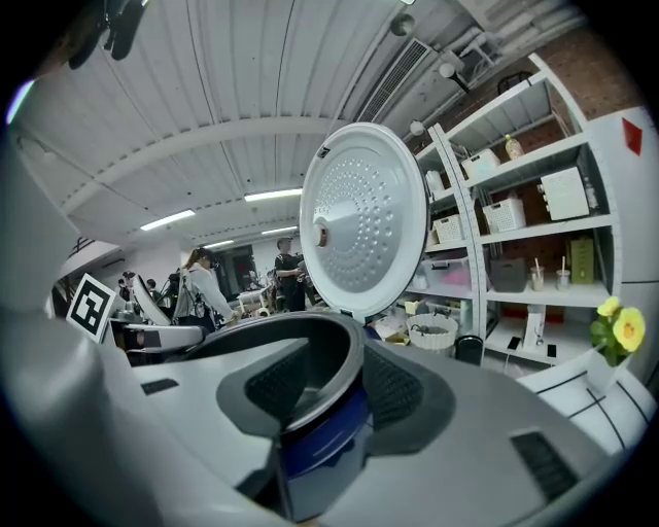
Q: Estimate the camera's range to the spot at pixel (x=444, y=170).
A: 1.36 metres
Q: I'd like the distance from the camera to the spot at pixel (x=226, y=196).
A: 2.66 metres
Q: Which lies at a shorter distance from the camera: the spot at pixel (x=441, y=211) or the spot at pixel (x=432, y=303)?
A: the spot at pixel (x=432, y=303)
